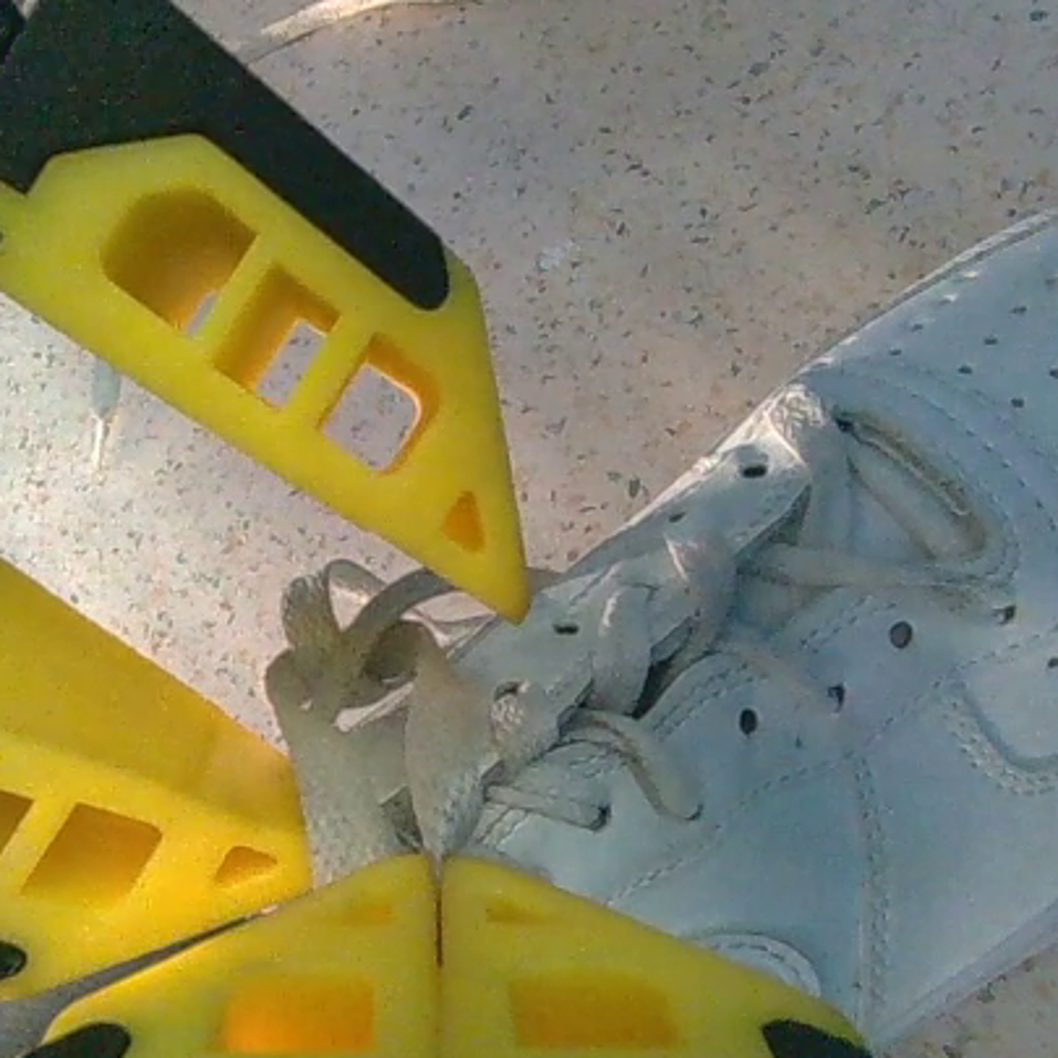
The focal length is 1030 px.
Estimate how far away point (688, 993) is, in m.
0.066
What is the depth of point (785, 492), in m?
0.147
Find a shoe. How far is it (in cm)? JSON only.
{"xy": [902, 685], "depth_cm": 14.4}
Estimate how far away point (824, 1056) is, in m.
0.059
